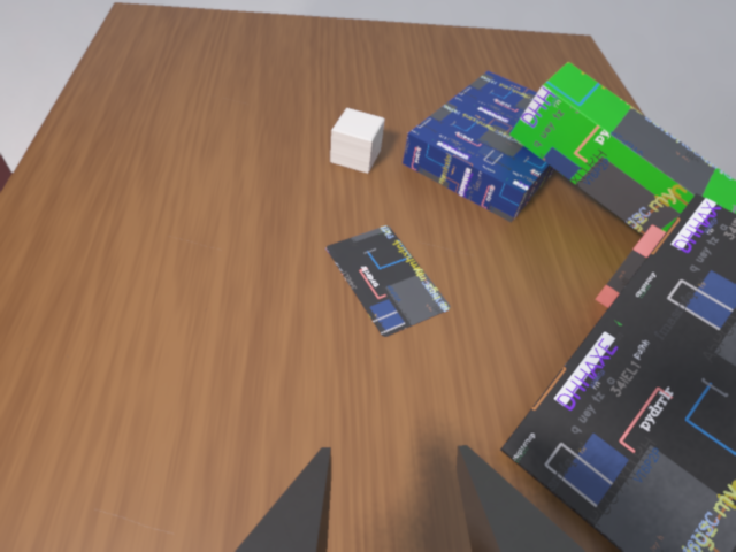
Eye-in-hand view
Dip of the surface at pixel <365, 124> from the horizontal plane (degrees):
0 degrees
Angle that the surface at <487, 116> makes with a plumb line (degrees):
90 degrees
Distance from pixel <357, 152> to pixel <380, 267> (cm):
10.9 centimetres
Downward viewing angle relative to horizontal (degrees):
51 degrees
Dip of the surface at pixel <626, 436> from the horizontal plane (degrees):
21 degrees
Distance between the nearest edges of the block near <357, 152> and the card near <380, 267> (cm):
6.2 centimetres
